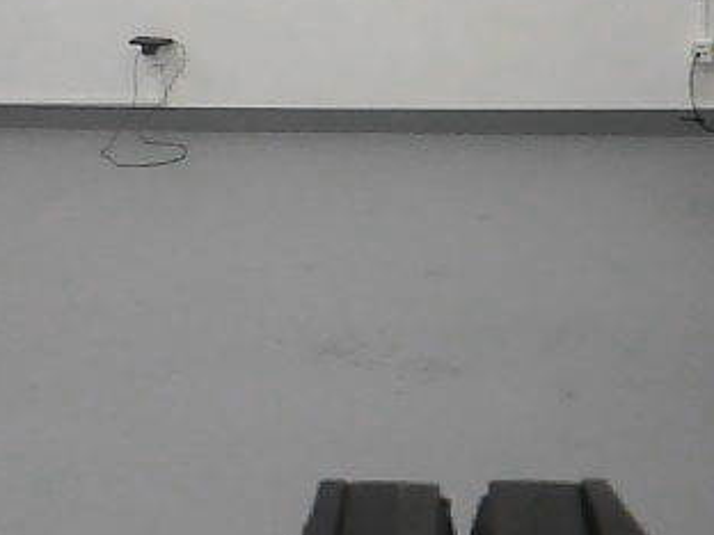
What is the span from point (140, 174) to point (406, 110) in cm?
95.7

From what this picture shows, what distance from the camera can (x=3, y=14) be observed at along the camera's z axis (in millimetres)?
4467

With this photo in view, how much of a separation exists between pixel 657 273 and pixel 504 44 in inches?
58.88

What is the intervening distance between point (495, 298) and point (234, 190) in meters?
1.253

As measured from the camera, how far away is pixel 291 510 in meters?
1.811

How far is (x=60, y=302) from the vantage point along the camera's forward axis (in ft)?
9.214

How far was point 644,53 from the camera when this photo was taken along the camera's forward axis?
3760mm

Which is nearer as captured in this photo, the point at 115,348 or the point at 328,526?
the point at 328,526

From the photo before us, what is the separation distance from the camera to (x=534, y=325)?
7.934 ft

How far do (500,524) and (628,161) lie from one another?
3.545 m

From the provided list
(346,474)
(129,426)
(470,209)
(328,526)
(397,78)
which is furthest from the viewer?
(397,78)

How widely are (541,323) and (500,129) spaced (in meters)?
1.692

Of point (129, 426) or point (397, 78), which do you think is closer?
point (129, 426)

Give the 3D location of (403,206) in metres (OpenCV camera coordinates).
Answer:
(0.138, -0.177, 3.288)

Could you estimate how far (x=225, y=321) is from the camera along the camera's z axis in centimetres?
260.8

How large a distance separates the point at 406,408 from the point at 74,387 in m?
0.695

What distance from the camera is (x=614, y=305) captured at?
248.2 cm

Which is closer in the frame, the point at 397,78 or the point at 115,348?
the point at 115,348

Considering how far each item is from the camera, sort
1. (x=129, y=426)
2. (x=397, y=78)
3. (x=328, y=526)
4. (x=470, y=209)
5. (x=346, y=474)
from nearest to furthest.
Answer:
1. (x=328, y=526)
2. (x=346, y=474)
3. (x=129, y=426)
4. (x=470, y=209)
5. (x=397, y=78)

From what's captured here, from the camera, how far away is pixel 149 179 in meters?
3.805

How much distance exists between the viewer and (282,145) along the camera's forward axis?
13.395ft

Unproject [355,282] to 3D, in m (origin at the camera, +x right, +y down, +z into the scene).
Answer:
(0.000, 0.036, 2.761)

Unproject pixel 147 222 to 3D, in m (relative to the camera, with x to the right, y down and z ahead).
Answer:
(-0.597, -0.130, 3.357)
